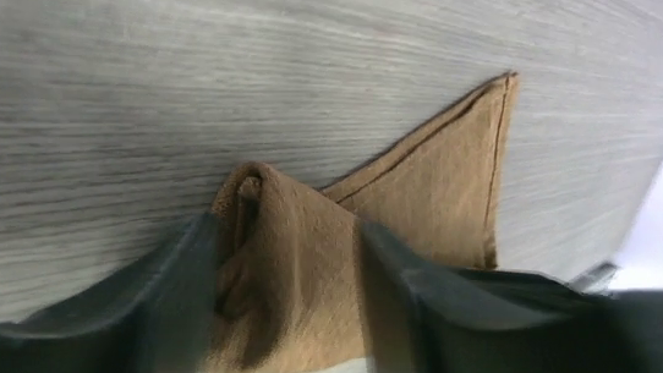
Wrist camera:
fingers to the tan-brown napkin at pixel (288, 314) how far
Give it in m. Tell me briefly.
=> 0.03 metres in a straight line.
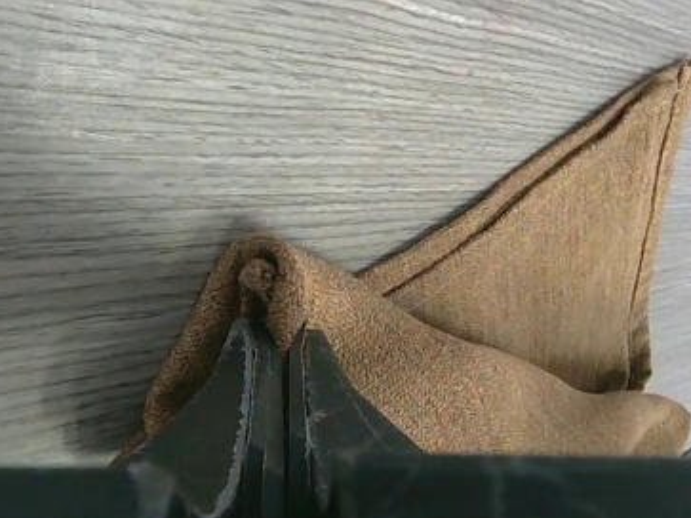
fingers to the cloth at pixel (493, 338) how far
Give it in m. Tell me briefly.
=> 0.10 metres in a straight line.
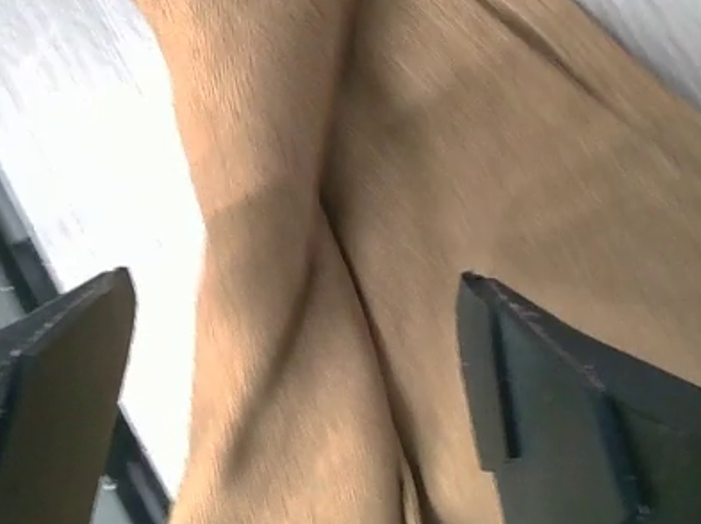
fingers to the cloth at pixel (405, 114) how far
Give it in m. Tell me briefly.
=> 0.05 metres in a straight line.
